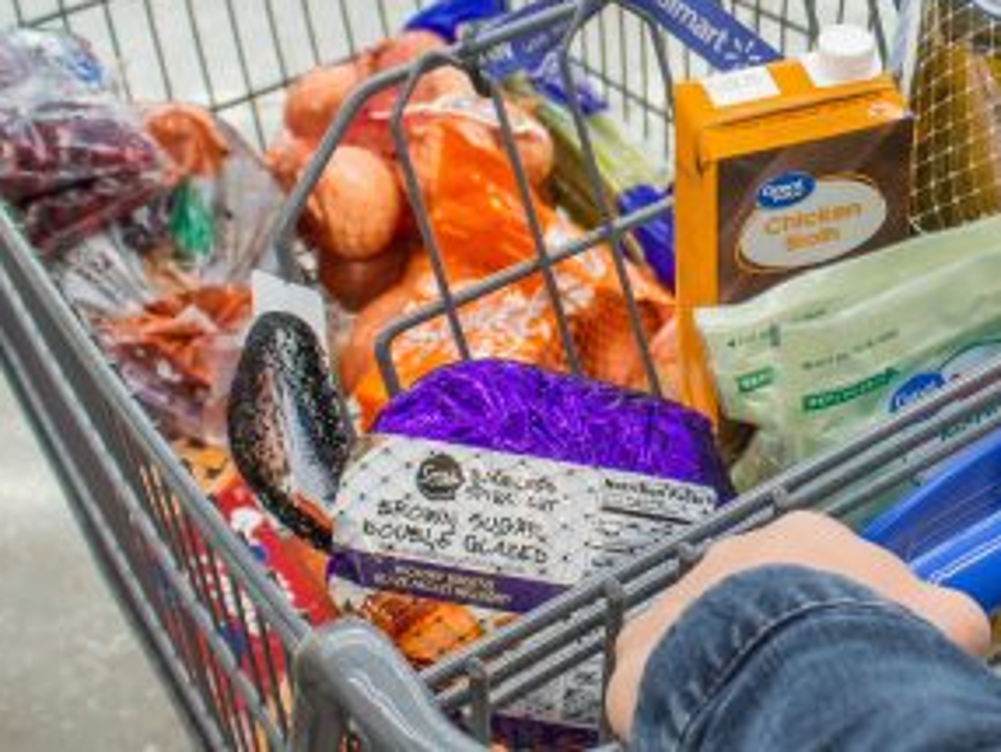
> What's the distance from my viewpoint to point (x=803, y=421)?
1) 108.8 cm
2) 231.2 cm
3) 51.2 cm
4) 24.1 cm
1
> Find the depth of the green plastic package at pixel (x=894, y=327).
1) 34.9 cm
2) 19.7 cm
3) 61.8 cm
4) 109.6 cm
4
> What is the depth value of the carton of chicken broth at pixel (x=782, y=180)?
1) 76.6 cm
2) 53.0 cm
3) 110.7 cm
3
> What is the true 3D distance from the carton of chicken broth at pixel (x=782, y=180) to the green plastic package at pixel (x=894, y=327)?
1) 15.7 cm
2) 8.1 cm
2
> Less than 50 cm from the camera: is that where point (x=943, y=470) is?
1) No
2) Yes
1
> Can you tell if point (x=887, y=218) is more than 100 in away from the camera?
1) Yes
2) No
2
